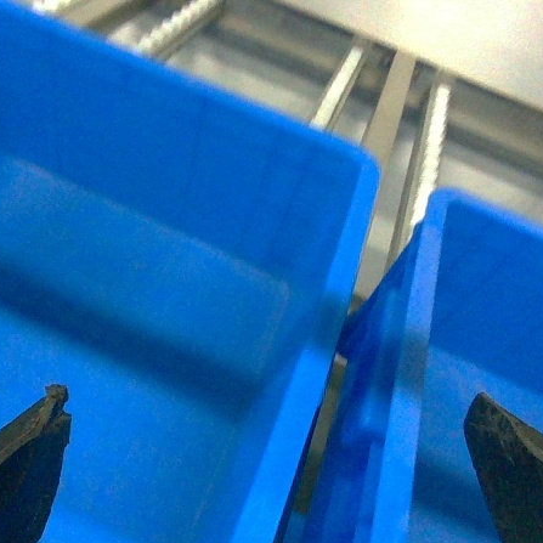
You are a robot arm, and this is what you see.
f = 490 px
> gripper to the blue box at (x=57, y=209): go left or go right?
Left
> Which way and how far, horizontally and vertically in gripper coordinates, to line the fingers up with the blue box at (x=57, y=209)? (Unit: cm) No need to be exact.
Left by 17 centimeters and down by 9 centimeters
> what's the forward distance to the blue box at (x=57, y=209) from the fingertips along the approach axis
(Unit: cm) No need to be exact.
38 centimeters
